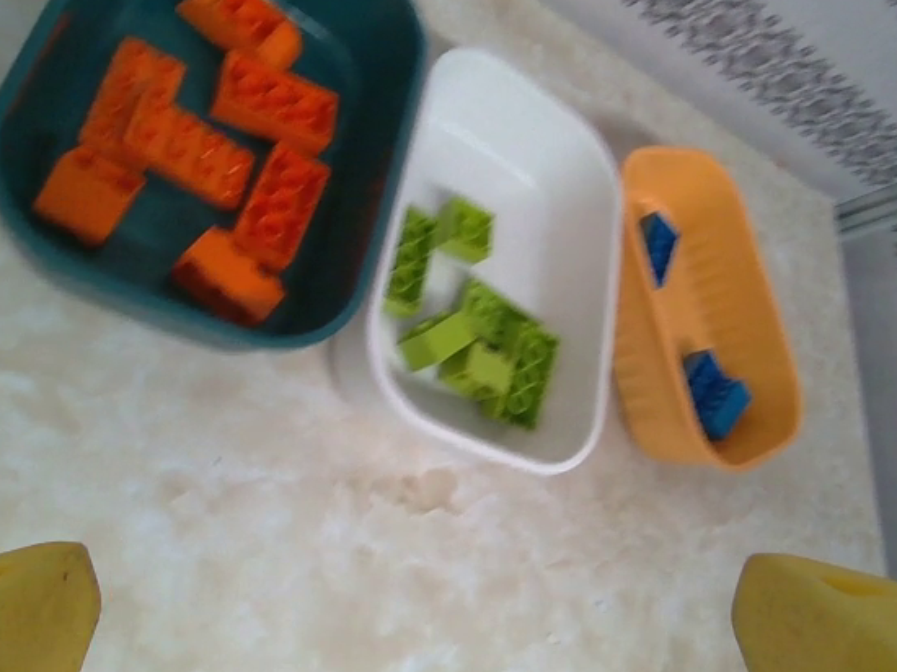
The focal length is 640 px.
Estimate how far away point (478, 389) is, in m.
0.387
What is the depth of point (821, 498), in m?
0.628
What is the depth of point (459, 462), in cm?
39.5
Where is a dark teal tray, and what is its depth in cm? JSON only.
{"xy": [354, 15], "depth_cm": 37.5}
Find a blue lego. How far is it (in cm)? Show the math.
Position in the image: (721, 397)
Opposite edges: (698, 353), (734, 425)
Span in the image = √((734 − 698)² + (425 − 353)²) = 80 px
True span ≈ 6.3 cm
Depth = focal length × true span ÷ span in the image = 640 × 6.3 ÷ 80 = 50.4 cm
